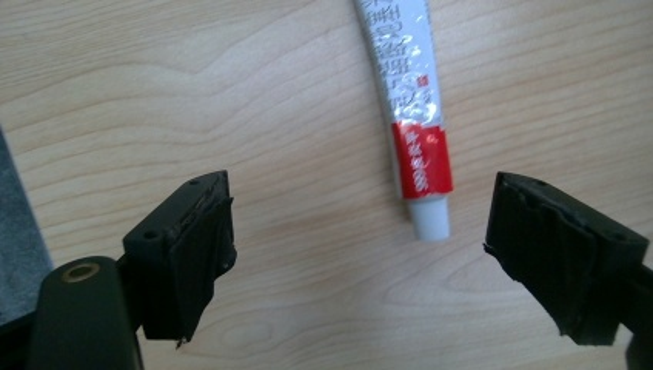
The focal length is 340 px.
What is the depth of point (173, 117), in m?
0.143
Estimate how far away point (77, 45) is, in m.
0.140
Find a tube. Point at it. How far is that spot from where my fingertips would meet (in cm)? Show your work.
Where the fingertips would meet: at (355, 207), depth ≈ 11.4 cm
Tube: at (395, 19), depth ≈ 12.2 cm
Ahead = object depth - fingertip depth = 12.2 - 11.4 = 0.8 cm
Right of the fingertips ≈ 1.6 cm
Down from the fingertips ≈ -6.8 cm
Distance = √(ahead² + right² + down²) = √(0.8² + 1.6² + (-6.8)²) = 7.0 cm
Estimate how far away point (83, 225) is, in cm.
15.1
